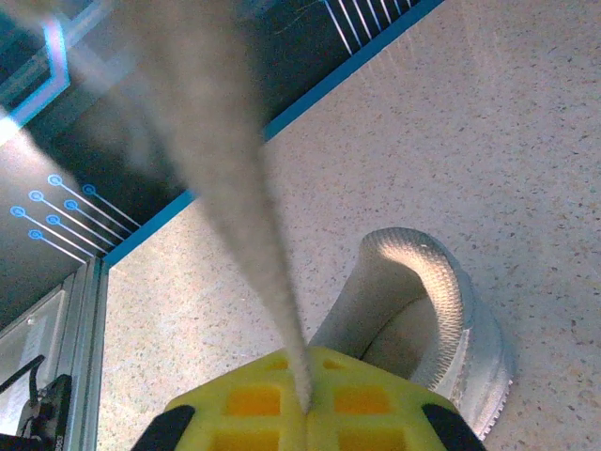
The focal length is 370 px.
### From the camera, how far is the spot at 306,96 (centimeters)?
I'd say 55.4 cm.

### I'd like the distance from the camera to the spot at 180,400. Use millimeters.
It's roughly 66 mm from the lens.

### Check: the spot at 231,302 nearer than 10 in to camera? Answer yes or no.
No

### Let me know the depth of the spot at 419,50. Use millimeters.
Estimated at 453 mm.

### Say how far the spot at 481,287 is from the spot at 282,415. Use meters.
~0.224 m

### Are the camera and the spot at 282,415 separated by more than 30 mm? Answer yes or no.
Yes

